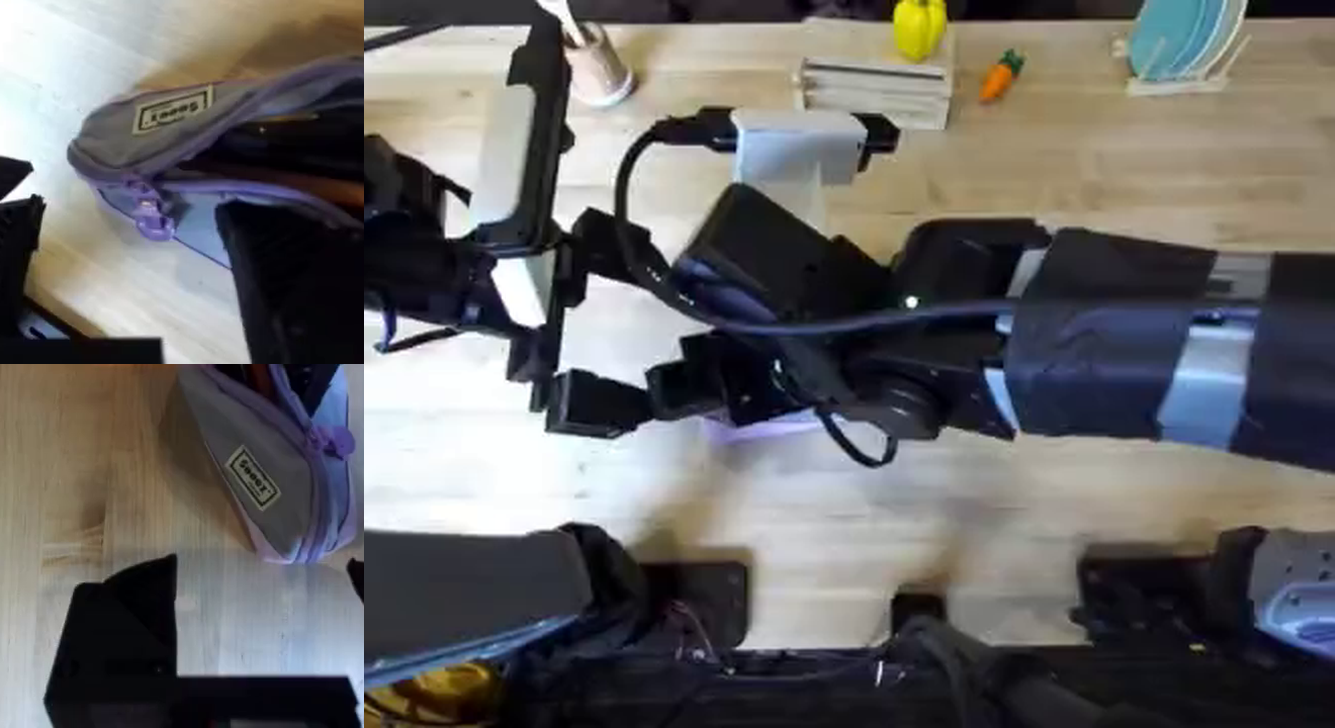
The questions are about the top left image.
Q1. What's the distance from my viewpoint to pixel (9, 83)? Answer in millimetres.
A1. 289

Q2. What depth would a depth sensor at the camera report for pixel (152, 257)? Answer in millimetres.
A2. 287

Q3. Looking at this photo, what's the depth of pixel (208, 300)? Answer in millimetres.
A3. 283

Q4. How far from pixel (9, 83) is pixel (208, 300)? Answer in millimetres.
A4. 193

